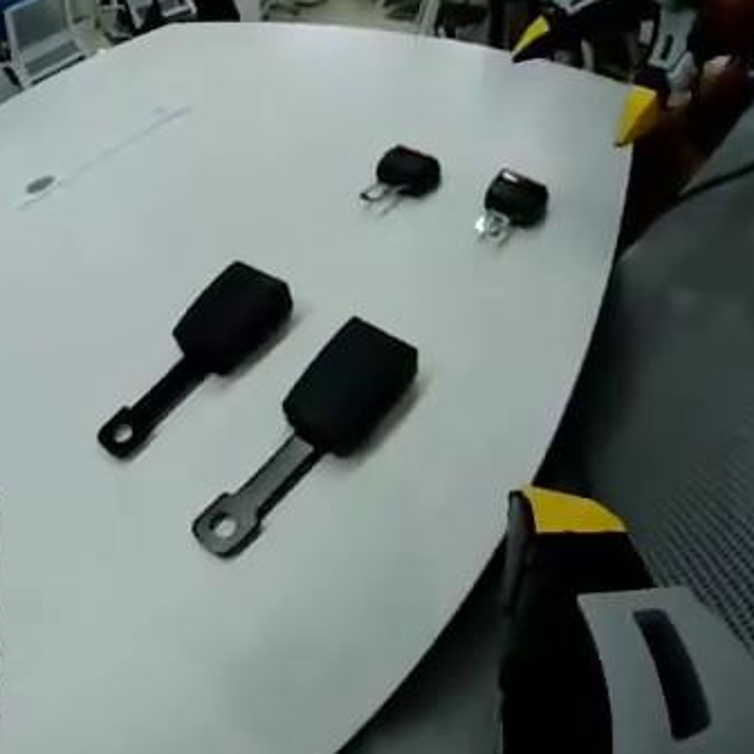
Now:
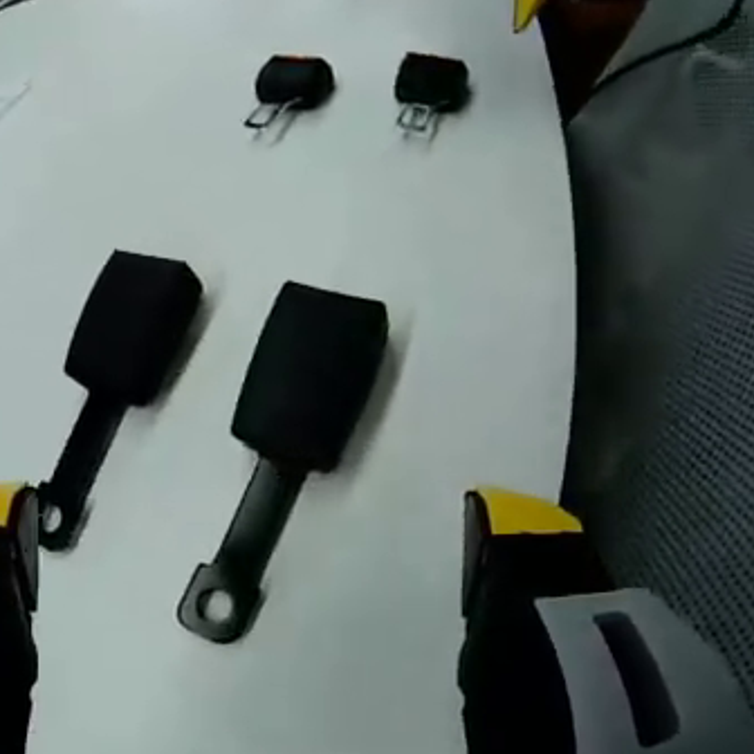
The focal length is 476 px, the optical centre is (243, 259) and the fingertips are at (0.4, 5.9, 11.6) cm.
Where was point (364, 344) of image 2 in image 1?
[396, 376]
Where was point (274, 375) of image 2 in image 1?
[324, 377]
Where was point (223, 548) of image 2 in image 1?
[244, 487]
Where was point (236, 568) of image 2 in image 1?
[249, 504]
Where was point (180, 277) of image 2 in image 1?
[277, 292]
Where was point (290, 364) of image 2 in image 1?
[338, 373]
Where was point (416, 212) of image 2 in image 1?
[469, 296]
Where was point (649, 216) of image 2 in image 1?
[657, 348]
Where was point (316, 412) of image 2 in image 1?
[345, 412]
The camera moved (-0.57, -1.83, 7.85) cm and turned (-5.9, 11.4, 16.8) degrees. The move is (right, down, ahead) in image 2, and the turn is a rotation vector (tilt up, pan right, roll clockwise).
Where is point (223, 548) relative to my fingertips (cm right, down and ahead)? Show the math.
In image 1: (244, 487)
Lens distortion: too large to triangulate
Estimated depth ~ 17.0 cm
Right of the camera ~ -0.8 cm
Down from the camera ~ 11.9 cm
From the fingertips = (right, down, depth) - fingertips = (-0.8, 11.9, 17.0) - (0.4, 5.9, 11.6) = (-1.2, 6.0, 5.4) cm
Would the fingertips close on that exact spot? no
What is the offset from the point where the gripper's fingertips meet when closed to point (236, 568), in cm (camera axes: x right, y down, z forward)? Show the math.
In image 1: (249, 504)
Lens distortion: too large to triangulate
Estimated depth ~ 16.3 cm
Right of the camera ~ -0.3 cm
Down from the camera ~ 12.5 cm
From the fingertips = (right, down, depth) - fingertips = (-0.3, 12.5, 16.3) - (0.4, 5.9, 11.6) = (-0.7, 6.6, 4.7) cm
Would the fingertips close on that exact spot? no
